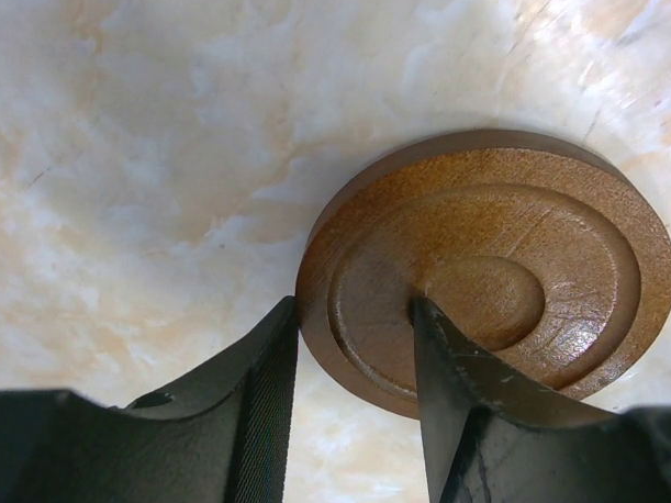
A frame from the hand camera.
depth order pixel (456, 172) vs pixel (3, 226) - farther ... pixel (3, 226)
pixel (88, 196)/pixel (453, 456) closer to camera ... pixel (453, 456)
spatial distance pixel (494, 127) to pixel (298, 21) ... 55 millimetres
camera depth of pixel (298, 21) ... 113 millimetres
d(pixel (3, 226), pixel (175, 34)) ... 98 millimetres
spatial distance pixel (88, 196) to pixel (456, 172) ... 114 millimetres
